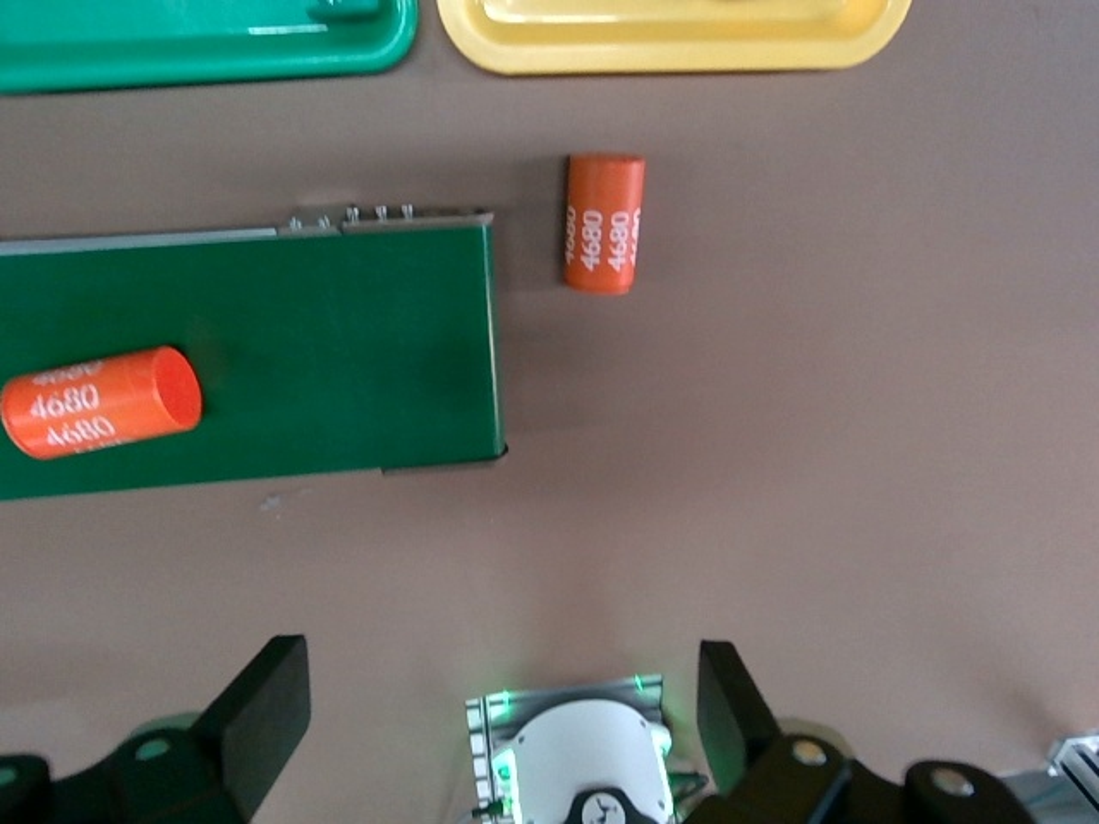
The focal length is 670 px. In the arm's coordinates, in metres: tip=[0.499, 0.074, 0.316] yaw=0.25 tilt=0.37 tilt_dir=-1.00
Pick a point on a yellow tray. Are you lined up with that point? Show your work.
Yellow tray: at (509, 35)
Going straight down, the gripper lands at: (476, 320)
Error right in the picture: about 0.029 m
Error up in the picture: about 0.150 m
Picture right, in the arm's axes = (cos(yaw), sin(yaw)) = (cos(0.25), sin(0.25)) = (0.969, 0.247)
Picture up, in the arm's axes = (-sin(yaw), cos(yaw)) = (-0.247, 0.969)
Move = error right * picture right + error up * picture up = 0.029 * (0.969, 0.247) + 0.150 * (-0.247, 0.969) = (-0.009, 0.153) m
New position = tip + move = (0.499, 0.074) + (-0.009, 0.153) = (0.490, 0.227) m
Length of the move = sqrt((-0.009)^2 + 0.153^2) = 0.153 m
Lined up (within 0.02 m)? 0.153 >= 0.02, so no
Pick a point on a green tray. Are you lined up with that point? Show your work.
Green tray: at (340, 351)
Going straight down, the gripper lands at: (476, 320)
Error right in the picture: about -0.079 m
Error up in the picture: about -0.014 m
Picture right, in the arm's axes = (cos(yaw), sin(yaw)) = (cos(0.25), sin(0.25)) = (0.969, 0.247)
Picture up, in the arm's axes = (-sin(yaw), cos(yaw)) = (-0.247, 0.969)
Move = error right * picture right + error up * picture up = -0.079 * (0.969, 0.247) + (-0.014) * (-0.247, 0.969) = (-0.073, -0.033) m
New position = tip + move = (0.499, 0.074) + (-0.073, -0.033) = (0.426, 0.041) m
Length of the move = sqrt((-0.073)^2 + (-0.033)^2) = 0.080 m
Lined up (within 0.02 m)? 0.080 >= 0.02, so no
